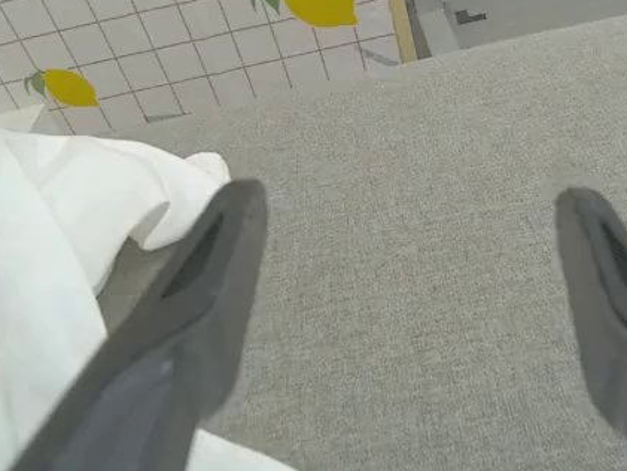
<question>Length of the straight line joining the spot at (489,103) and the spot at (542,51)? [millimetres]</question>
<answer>Approximately 57 millimetres.</answer>
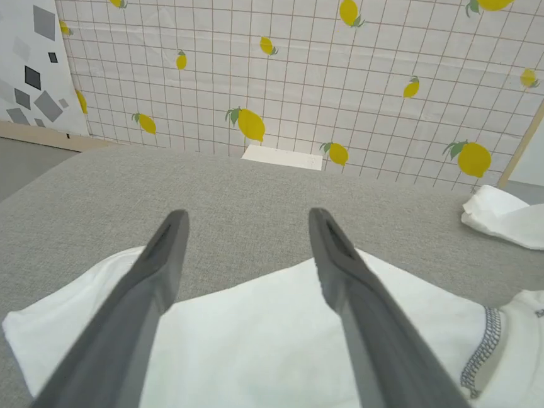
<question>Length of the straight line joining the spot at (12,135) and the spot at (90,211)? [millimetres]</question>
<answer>Approximately 1141 millimetres.</answer>
